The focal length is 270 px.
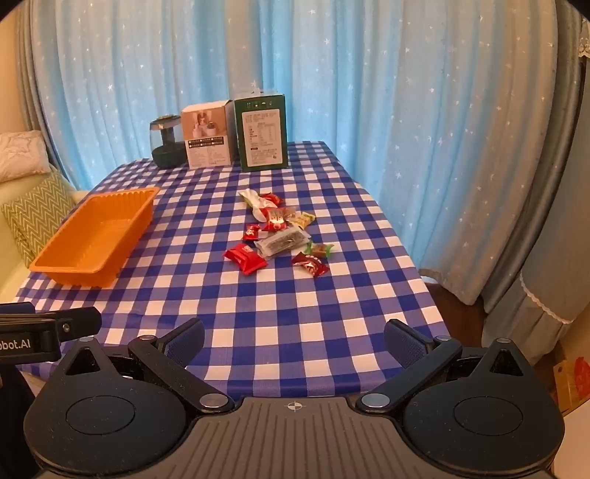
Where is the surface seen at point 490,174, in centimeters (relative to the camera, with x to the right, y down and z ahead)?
(81.8, -33.7, 89.9)

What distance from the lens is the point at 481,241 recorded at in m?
1.06

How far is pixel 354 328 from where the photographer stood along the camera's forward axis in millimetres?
334

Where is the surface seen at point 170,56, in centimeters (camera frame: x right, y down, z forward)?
(-48.2, -77.0, 78.3)

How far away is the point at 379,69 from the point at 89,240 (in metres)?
0.98

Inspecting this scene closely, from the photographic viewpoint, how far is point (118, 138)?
1.03 metres

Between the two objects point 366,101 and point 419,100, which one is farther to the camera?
point 366,101

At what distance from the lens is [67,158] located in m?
1.13

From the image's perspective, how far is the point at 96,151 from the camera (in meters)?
1.12

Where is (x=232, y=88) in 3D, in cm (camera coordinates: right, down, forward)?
(-21.3, -56.9, 80.2)

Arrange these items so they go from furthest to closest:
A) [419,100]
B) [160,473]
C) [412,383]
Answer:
[419,100], [412,383], [160,473]

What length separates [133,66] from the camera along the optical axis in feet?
2.66

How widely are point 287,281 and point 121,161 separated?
122.4 centimetres

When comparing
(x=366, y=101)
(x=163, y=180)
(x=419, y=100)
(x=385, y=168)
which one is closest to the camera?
(x=163, y=180)

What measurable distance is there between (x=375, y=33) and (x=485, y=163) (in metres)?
0.66

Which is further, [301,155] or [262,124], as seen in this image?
[301,155]

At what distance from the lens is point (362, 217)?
0.53 meters

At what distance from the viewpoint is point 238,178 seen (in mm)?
678

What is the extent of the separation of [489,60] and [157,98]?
51.16 inches

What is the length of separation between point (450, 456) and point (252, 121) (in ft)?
2.33

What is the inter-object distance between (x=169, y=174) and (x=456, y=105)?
1.00 m

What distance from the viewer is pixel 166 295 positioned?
15.11 inches

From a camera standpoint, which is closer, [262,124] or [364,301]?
[364,301]
